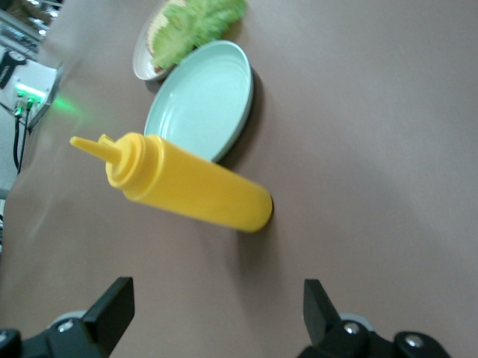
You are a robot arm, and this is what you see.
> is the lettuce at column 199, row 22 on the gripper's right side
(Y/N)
N.
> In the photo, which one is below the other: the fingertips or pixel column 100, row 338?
In the photo, pixel column 100, row 338 is below the fingertips.
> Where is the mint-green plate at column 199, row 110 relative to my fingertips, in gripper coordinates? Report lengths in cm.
Measured from the fingertips in the tool frame, the mint-green plate at column 199, row 110 lies 4.5 centimetres to the left, 13.0 centimetres up and 26.2 centimetres forward.
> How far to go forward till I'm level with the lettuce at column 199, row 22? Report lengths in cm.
Approx. 30.1 centimetres.
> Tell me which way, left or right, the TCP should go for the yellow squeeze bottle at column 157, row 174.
My answer: left.
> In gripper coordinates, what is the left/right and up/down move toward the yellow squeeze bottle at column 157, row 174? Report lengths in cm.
Aligning the claw with the yellow squeeze bottle at column 157, row 174 in the tool frame takes 4.2 centimetres to the left and 6.1 centimetres up.
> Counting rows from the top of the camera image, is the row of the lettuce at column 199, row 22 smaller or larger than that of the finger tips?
The row number is smaller for the lettuce at column 199, row 22.
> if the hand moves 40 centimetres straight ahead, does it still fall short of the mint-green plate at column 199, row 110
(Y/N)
N.
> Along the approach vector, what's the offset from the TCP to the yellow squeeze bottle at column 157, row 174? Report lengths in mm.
It's 25 millimetres.
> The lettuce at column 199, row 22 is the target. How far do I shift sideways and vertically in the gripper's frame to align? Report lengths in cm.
The in-plane displacement from the gripper axis to the lettuce at column 199, row 22 amounts to 4.8 centimetres to the left and 26.4 centimetres up.
